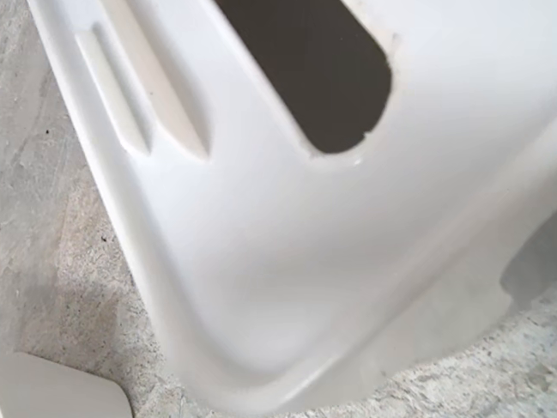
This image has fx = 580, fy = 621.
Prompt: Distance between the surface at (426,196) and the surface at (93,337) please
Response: 25.7 cm

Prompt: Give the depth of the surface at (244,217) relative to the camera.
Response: 12.0 cm

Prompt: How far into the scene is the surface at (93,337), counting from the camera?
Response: 30.9 cm

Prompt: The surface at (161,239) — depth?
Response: 13.5 cm

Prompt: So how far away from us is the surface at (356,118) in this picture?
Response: 10.7 cm

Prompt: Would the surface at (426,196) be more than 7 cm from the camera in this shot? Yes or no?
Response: yes

